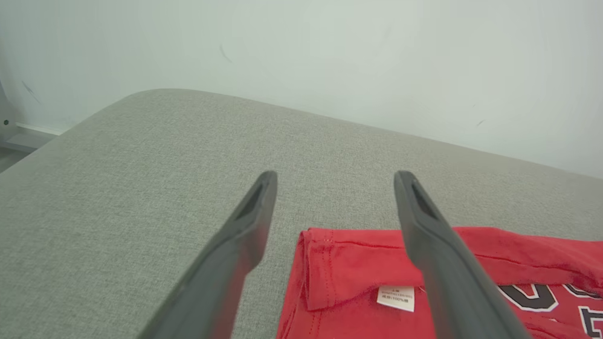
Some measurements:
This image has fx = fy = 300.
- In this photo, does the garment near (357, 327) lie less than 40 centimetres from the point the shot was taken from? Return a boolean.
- True
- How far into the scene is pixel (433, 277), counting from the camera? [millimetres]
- I'd say 69 millimetres.
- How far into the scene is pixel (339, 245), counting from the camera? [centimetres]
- Its depth is about 20.8 centimetres.
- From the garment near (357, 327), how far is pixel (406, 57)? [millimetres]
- About 510 millimetres.
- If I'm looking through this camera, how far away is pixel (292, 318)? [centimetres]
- Somewhere near 19.2 centimetres.
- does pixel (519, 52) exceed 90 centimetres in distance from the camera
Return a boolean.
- False
